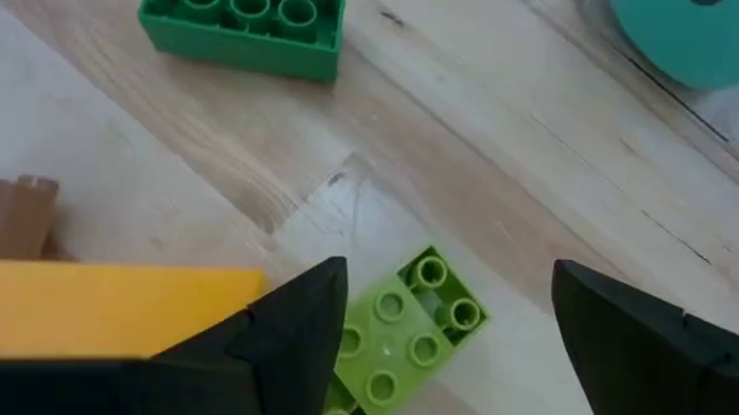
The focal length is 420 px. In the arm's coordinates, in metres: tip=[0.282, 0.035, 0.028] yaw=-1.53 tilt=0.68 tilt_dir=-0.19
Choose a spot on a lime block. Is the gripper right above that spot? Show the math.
Lime block: at (392, 345)
Going straight down, the gripper lands at: (430, 285)
Error right in the image ≈ -0.012 m
Error up in the image ≈ -0.018 m
Image right, in the arm's axes = (cos(yaw), sin(yaw)) = (cos(-1.53), sin(-1.53)) = (0.041, -0.999)
Image up, in the arm's axes = (-sin(yaw), cos(yaw)) = (0.999, 0.041)
Move = error right · image right + error up · image up = -0.012 · (0.041, -0.999) + (-0.018) · (0.999, 0.041) = (-0.018, 0.011) m
New position = tip + move = (0.282, 0.035) + (-0.018, 0.011) = (0.264, 0.046) m
Length of the move = √((-0.018)² + 0.011²) = 0.021 m
Lined up (within 0.02 m)? 0.021 ≥ 0.02, so no
